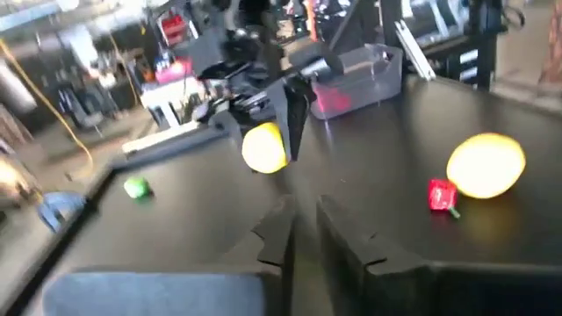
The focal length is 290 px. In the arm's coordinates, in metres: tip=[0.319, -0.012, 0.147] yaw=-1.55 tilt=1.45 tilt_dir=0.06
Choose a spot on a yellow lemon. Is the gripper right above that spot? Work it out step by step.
Yellow lemon: pixel (486, 161)
Spot straight below the gripper: below the image
Offset right in the image ≈ 0.156 m
Offset up in the image ≈ 0.146 m
Image right, in the arm's axes = (cos(yaw), sin(yaw)) = (cos(-1.55), sin(-1.55)) = (0.021, -1.000)
Image up, in the arm's axes = (-sin(yaw), cos(yaw)) = (1.000, 0.021)
Move = offset right · image right + offset up · image up = 0.156 · (0.021, -1.000) + 0.146 · (1.000, 0.021) = (0.149, -0.153) m
Goal = tip + move = (0.319, -0.012) + (0.149, -0.153) = (0.468, -0.165) m
Length of the move = √(0.149² + (-0.153)²) = 0.214 m
Lined up (within 0.02 m)? 0.214 ≥ 0.02, so no
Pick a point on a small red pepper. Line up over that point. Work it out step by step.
Small red pepper: pixel (442, 187)
Spot straight below the gripper: below the image
Offset right in the image ≈ 0.115 m
Offset up in the image ≈ 0.149 m
Image right, in the arm's axes = (cos(yaw), sin(yaw)) = (cos(-1.55), sin(-1.55)) = (0.021, -1.000)
Image up, in the arm's axes = (-sin(yaw), cos(yaw)) = (1.000, 0.021)
Move = offset right · image right + offset up · image up = 0.115 · (0.021, -1.000) + 0.149 · (1.000, 0.021) = (0.151, -0.112) m
Goal = tip + move = (0.319, -0.012) + (0.151, -0.112) = (0.470, -0.124) m
Length of the move = √(0.151² + (-0.112)²) = 0.188 m
Lined up before the move (within 0.02 m)? 0.188 ≥ 0.02, so no
